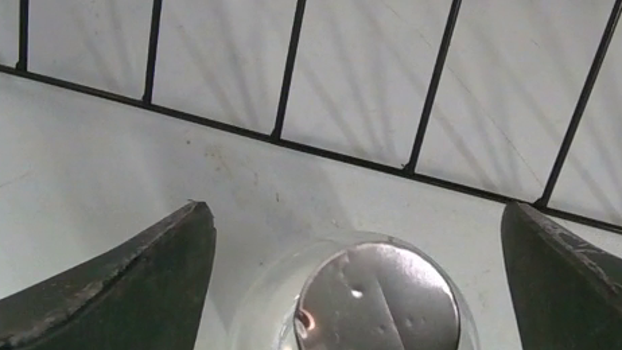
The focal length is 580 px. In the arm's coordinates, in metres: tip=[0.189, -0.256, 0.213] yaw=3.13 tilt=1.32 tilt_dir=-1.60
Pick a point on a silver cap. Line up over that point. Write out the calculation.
Silver cap: at (378, 312)
Going straight down, the gripper lands at: (330, 328)
Offset right in the image ≈ 0.004 m
Offset up in the image ≈ -0.028 m, after correcting for the viewing angle (in raw pixels, the point is above the landing spot)
Image right, in the arm's axes = (cos(yaw), sin(yaw)) = (cos(3.13), sin(3.13)) = (-1.000, 0.012)
Image up, in the arm's axes = (-sin(yaw), cos(yaw)) = (-0.012, -1.000)
Move = offset right * image right + offset up * image up = 0.004 * (-1.000, 0.012) + (-0.028) * (-0.012, -1.000) = (-0.004, 0.028) m
Goal = tip + move = (0.189, -0.256) + (-0.004, 0.028) = (0.185, -0.228) m
Distance to move = sqrt((-0.004)^2 + 0.028^2) = 0.028 m
Lined up already (within 0.02 m)? 0.028 >= 0.02, so no
